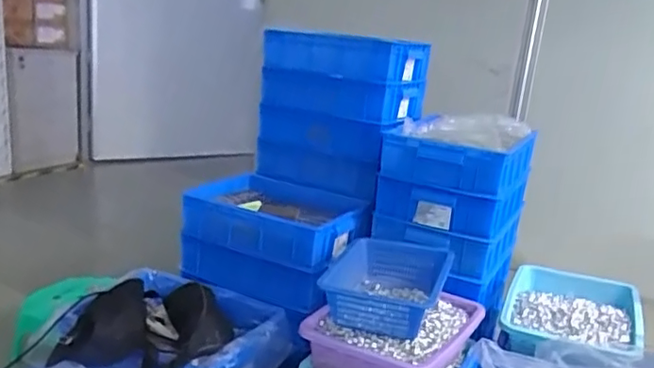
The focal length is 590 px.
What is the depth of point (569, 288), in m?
1.351
